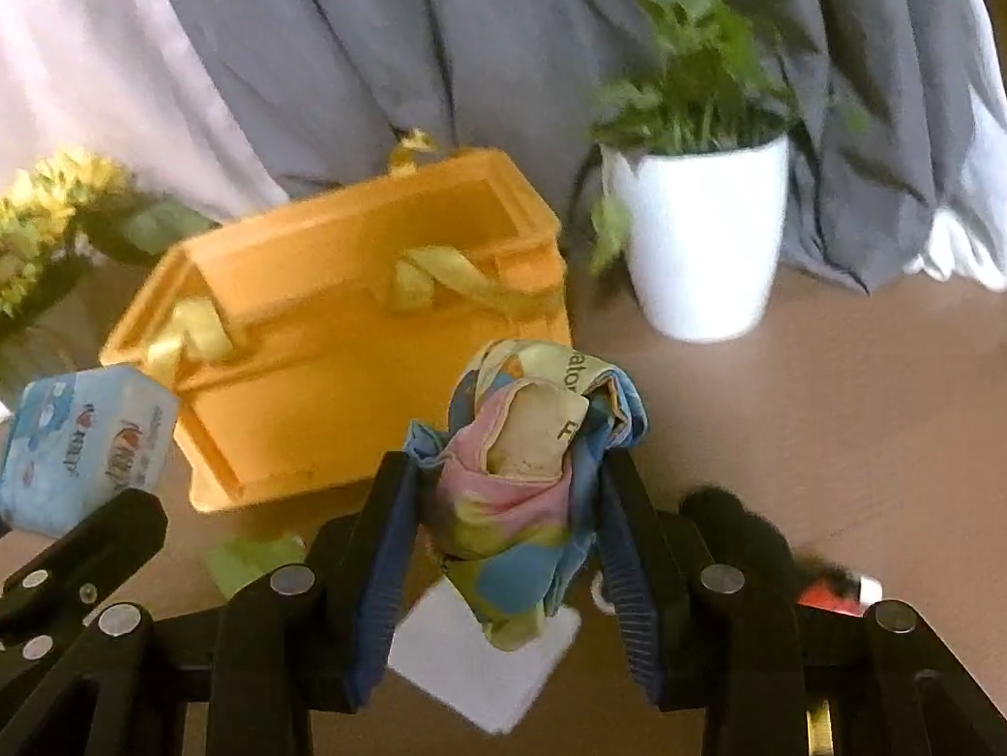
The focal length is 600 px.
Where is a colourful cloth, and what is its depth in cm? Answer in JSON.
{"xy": [508, 509], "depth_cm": 10.4}
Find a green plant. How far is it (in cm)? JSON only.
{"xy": [713, 94], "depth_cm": 35.1}
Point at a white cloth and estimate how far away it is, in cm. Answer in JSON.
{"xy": [970, 242], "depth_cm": 41.4}
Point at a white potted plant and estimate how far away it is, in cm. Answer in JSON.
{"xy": [696, 137], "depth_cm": 36.9}
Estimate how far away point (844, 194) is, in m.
0.45
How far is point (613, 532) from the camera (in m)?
0.10
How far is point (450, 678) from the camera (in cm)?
24.9
